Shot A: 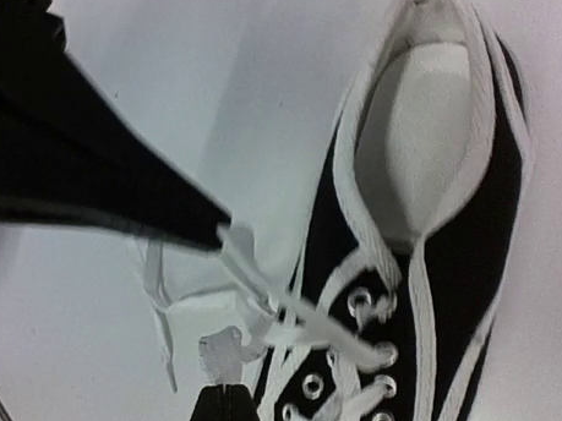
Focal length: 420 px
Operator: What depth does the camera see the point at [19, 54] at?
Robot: 71 mm
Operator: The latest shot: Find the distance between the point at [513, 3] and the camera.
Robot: 174 mm
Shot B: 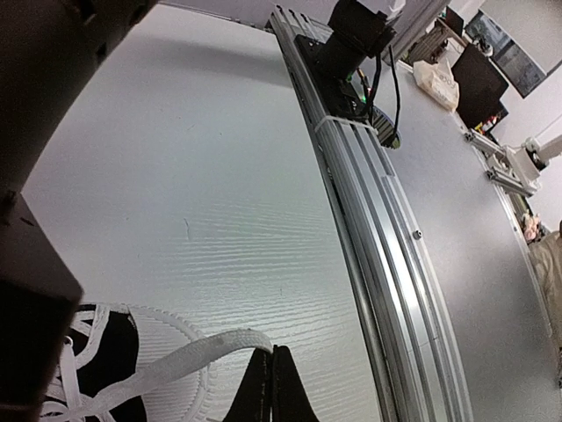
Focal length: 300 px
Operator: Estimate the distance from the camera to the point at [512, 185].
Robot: 663 mm
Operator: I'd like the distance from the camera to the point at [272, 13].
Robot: 494 mm
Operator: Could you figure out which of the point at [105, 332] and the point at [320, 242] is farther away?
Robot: the point at [320, 242]
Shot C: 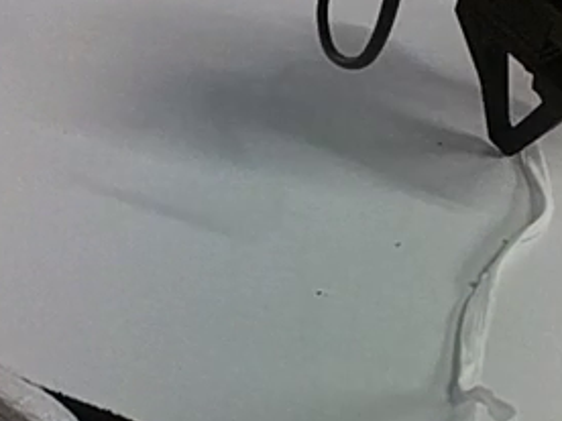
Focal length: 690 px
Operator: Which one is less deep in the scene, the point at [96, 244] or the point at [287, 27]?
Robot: the point at [96, 244]
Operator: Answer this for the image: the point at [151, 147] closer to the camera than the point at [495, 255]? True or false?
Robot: false
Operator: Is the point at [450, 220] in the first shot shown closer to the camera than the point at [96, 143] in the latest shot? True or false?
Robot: true
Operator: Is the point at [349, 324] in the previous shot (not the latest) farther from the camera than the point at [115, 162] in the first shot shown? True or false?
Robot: true
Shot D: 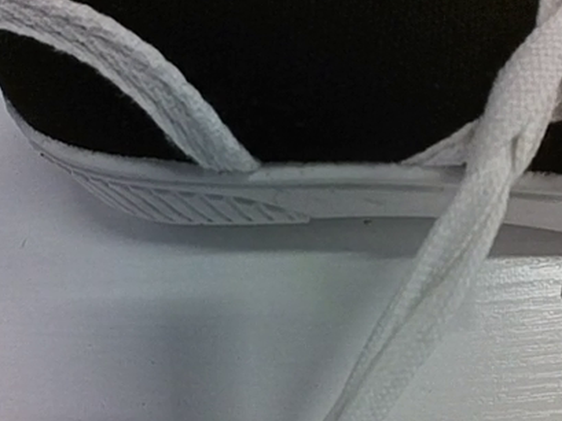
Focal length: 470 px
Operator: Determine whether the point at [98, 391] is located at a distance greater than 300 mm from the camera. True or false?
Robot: false
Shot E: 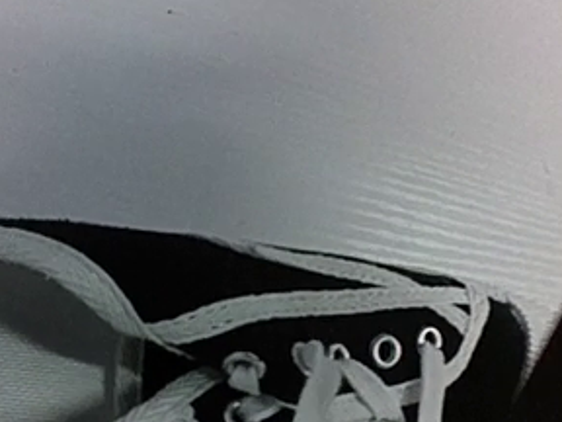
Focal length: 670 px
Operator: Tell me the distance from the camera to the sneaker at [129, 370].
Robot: 148 mm
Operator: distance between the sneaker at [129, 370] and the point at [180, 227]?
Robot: 69 mm
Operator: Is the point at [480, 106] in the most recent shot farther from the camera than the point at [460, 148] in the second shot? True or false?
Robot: false
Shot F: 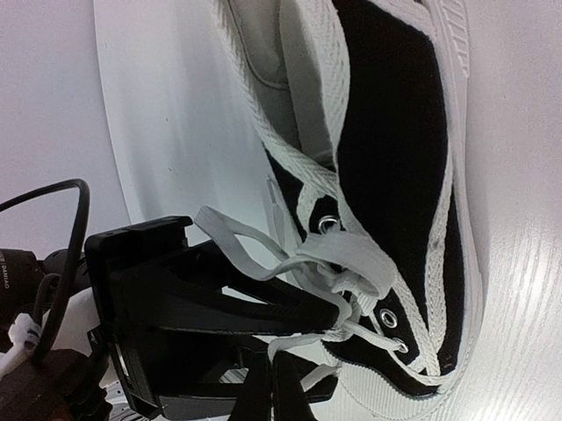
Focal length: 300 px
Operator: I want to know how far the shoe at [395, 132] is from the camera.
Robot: 69 mm
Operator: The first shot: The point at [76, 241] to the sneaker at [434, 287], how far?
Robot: 282 mm
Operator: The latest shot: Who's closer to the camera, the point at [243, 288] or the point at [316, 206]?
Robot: the point at [316, 206]
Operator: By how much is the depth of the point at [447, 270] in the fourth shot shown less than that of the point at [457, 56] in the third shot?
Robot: 309 mm
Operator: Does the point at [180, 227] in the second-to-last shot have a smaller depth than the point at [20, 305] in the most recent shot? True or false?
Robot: false
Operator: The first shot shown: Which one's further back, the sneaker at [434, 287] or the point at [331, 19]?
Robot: the point at [331, 19]
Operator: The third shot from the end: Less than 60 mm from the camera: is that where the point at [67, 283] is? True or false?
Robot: false
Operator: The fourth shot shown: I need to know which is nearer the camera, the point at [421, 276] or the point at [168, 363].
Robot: the point at [421, 276]
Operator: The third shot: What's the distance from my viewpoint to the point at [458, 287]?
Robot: 249 mm
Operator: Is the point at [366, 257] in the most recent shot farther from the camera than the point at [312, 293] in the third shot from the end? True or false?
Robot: false
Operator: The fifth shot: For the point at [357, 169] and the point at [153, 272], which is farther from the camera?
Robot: the point at [357, 169]
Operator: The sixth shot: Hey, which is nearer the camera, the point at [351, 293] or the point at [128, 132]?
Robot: the point at [351, 293]
